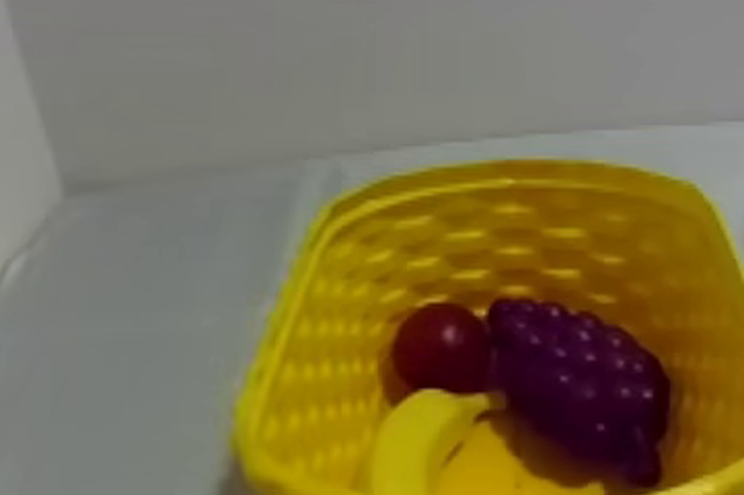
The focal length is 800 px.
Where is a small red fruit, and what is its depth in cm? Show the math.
Pixel: (440, 348)
Edge pixels: (391, 348), (490, 348)
Size in the image = 490 - 391 = 99 px
Physical size ~ 4.9 cm
Depth = focal length * physical size / size in the image = 800 * 4.9 / 99 = 39.6 cm
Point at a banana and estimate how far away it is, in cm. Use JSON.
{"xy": [418, 446], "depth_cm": 34.3}
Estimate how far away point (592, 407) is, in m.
0.352
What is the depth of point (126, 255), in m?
0.619
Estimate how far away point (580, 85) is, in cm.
65.7
